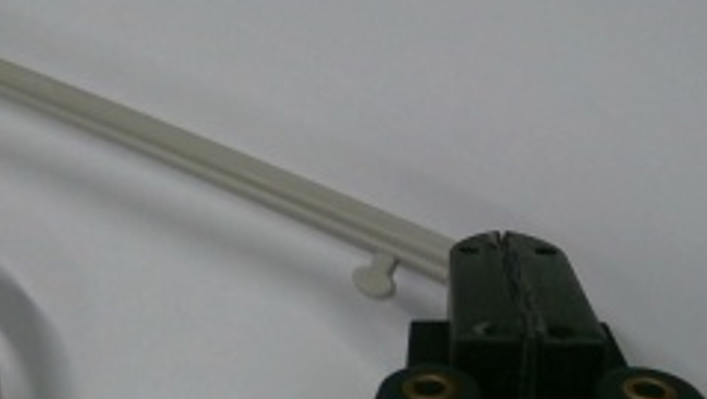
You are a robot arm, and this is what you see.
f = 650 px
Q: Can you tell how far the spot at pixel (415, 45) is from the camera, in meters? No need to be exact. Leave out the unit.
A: 0.22
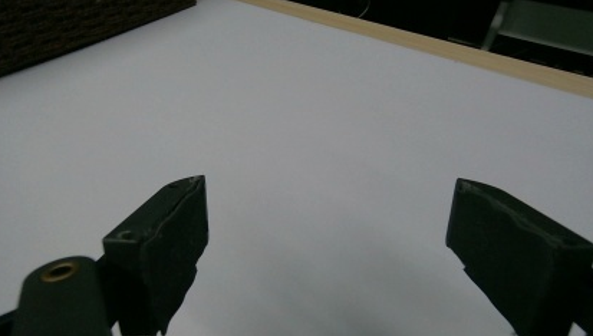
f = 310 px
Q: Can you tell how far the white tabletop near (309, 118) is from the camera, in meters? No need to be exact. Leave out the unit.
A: 0.29
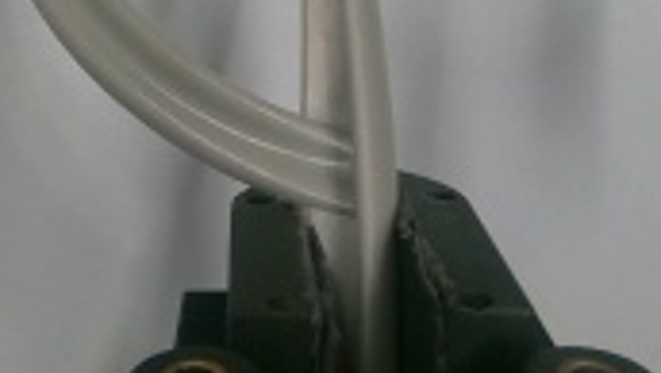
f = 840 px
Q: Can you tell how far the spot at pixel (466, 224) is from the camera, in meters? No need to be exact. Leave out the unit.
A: 0.09
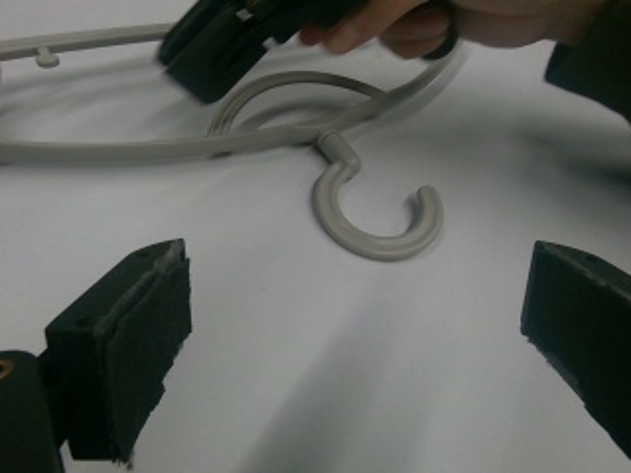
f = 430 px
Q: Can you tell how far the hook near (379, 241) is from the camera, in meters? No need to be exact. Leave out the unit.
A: 0.21
